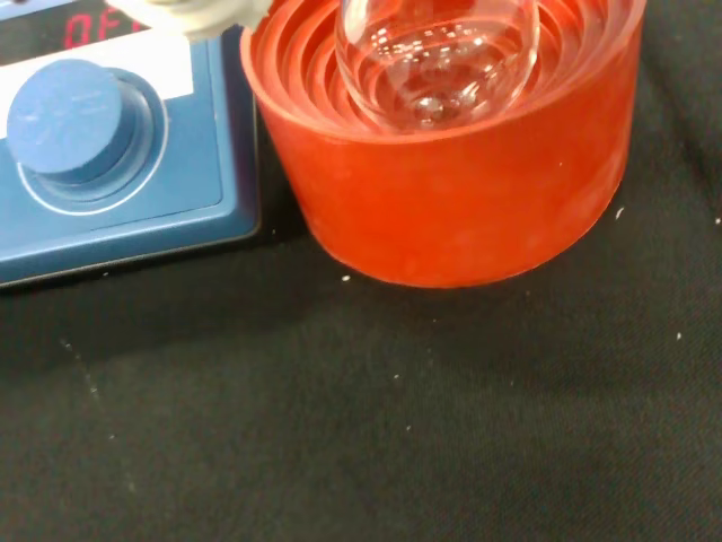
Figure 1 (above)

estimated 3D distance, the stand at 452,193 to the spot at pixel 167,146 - 8 cm
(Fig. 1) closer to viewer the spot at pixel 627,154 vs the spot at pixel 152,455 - the spot at pixel 152,455
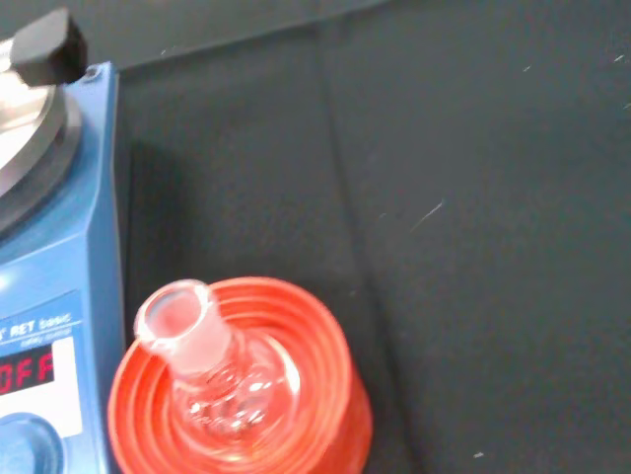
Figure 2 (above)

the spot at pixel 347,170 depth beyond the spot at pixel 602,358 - 10 cm
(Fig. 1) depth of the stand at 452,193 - 15 cm
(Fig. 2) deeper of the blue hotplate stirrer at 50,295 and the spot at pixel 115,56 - the spot at pixel 115,56
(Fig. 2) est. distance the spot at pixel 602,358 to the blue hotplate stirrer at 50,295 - 24 cm
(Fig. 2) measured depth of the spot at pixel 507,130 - 35 cm
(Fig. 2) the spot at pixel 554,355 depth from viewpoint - 26 cm
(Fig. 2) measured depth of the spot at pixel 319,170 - 36 cm
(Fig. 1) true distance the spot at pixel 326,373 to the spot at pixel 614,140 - 9 cm
